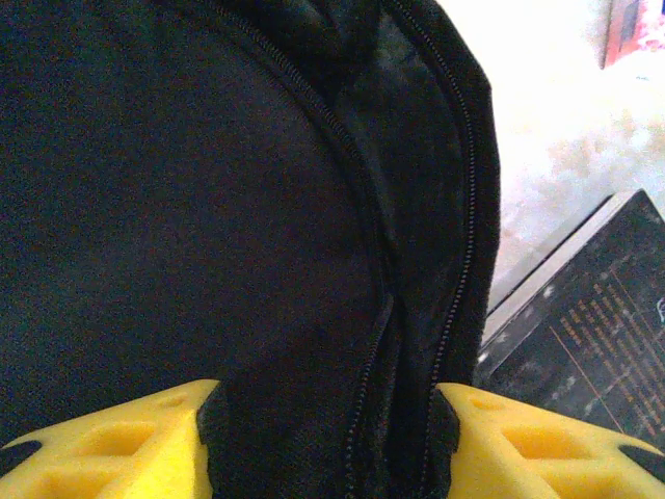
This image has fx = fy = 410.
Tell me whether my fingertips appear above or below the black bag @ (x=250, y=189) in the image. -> Below.
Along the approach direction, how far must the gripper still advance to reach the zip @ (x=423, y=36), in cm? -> 7.8cm.
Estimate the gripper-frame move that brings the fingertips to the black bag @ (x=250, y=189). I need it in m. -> Left: 0.031m, then up: 0.024m, then forward: 0.086m.
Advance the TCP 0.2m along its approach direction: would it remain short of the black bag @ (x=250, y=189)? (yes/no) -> No.
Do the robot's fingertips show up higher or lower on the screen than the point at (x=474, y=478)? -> Higher.
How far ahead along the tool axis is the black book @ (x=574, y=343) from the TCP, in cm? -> 11.5cm.
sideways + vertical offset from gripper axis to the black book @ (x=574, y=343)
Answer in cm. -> Right: 13.9cm, then down: 7.4cm.
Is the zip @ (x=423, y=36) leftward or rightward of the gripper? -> Right.
